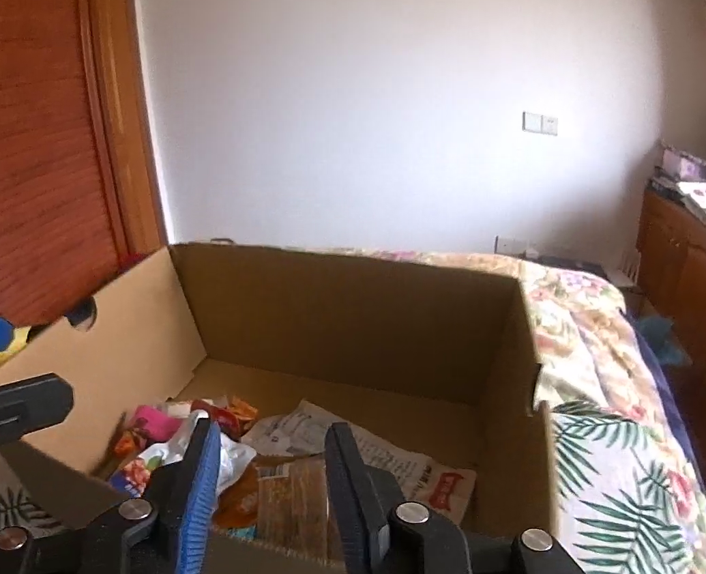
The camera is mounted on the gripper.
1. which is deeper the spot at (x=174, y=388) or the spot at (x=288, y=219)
The spot at (x=288, y=219)
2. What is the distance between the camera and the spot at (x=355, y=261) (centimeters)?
32 cm
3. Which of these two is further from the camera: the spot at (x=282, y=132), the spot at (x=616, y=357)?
The spot at (x=282, y=132)
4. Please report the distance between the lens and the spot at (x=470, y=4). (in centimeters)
148 cm
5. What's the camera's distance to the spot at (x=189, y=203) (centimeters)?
216 cm
